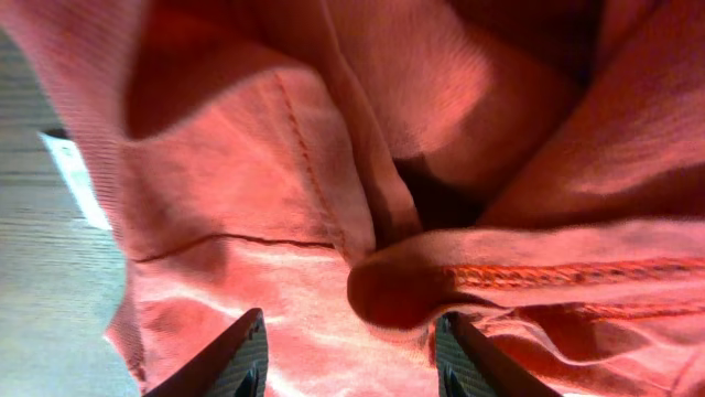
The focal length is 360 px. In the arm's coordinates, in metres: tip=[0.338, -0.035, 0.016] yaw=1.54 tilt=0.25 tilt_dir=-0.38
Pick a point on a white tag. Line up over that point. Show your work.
White tag: pixel (62, 148)
Where the gripper would land: (351, 314)
Gap right in the picture ≈ -0.080 m
Gap up in the picture ≈ 0.037 m
Picture right, in the arm's axes = (cos(yaw), sin(yaw)) = (cos(1.54), sin(1.54)) = (0.031, 1.000)
Picture up, in the arm's axes = (-sin(yaw), cos(yaw)) = (-1.000, 0.031)
Move = gap right × picture right + gap up × picture up = -0.080 × (0.031, 1.000) + 0.037 × (-1.000, 0.031) = (-0.039, -0.079) m
Target = tip + move = (0.338, -0.035) + (-0.039, -0.079) = (0.299, -0.114) m
Length of the move = √((-0.039)² + (-0.079)²) = 0.088 m
Lined up already (within 0.02 m)? 0.088 ≥ 0.02, so no
